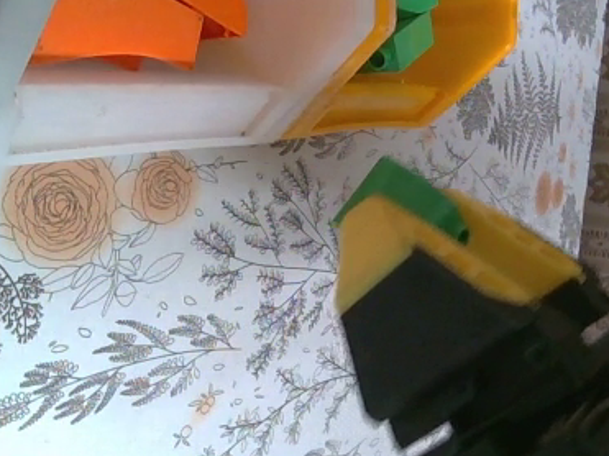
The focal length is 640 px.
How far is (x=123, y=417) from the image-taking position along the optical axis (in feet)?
0.824

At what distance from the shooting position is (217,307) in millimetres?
283

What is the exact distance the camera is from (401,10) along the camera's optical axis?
26.8 centimetres

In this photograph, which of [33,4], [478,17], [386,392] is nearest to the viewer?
[33,4]

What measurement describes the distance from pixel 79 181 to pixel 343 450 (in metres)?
0.230

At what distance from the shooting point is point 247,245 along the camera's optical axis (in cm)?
29.2

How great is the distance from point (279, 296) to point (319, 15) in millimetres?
143

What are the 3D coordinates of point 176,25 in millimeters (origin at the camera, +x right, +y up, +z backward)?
(-40, 64, -207)

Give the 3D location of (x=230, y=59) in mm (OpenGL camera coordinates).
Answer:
(-26, 60, -235)

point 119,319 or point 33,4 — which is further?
point 119,319

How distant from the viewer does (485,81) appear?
17.99 inches

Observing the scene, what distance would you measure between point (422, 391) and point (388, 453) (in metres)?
0.258

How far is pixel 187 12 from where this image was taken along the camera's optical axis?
21.0 centimetres

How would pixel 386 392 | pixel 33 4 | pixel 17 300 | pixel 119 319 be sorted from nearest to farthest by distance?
pixel 33 4 < pixel 386 392 < pixel 17 300 < pixel 119 319

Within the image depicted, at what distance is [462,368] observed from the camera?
170 mm

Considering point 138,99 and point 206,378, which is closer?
point 138,99

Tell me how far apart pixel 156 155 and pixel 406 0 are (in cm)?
12.0

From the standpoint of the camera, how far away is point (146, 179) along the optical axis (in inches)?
9.75

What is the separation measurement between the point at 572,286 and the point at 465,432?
0.067 m

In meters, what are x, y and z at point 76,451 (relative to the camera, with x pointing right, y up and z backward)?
(-0.083, -0.082, -0.237)

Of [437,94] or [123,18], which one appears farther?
[437,94]

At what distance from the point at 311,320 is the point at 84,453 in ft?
0.434

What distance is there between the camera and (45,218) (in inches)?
8.62
